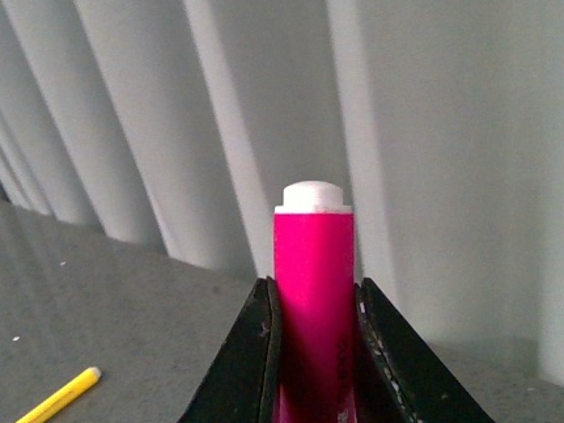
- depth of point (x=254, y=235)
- 555 millimetres
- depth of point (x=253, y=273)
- 635 millimetres
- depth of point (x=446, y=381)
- 74 millimetres
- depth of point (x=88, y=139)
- 653 millimetres
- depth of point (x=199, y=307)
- 593 millimetres
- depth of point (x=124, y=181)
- 680 millimetres
